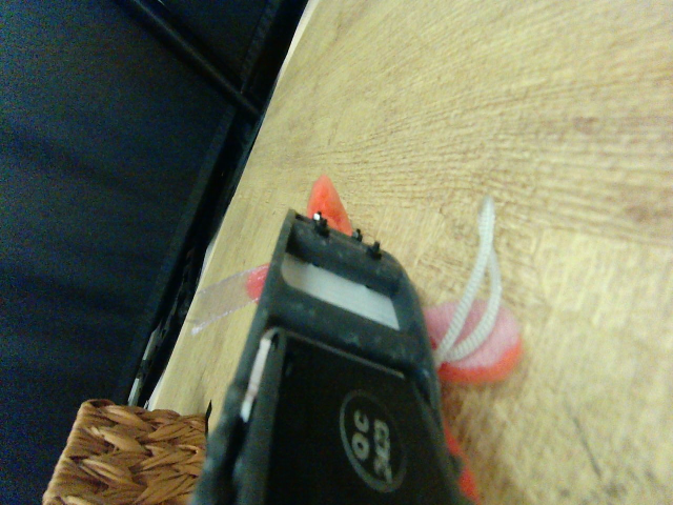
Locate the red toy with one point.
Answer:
(480, 343)

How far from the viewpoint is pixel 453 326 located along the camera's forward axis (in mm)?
79

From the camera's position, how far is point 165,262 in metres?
0.48

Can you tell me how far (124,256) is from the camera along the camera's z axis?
1.494 feet

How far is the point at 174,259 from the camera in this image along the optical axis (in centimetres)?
47.8
